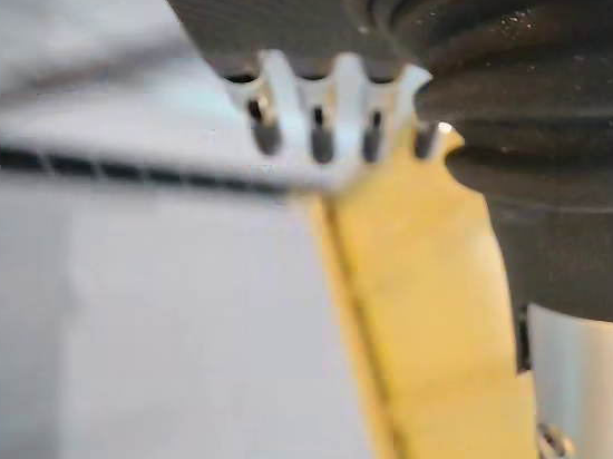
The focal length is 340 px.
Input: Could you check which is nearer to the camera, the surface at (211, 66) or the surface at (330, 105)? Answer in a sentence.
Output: Pretty sure it's the surface at (211, 66).
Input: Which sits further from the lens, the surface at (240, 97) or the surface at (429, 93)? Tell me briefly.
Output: The surface at (240, 97), I'd say.
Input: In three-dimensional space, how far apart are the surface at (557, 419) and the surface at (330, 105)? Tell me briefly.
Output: 134 mm or so.
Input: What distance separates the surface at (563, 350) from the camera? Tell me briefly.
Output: Maybe 83 mm.
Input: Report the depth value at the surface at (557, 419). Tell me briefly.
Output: Somewhere near 101 mm.
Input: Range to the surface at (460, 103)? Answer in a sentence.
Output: It's 61 mm away.
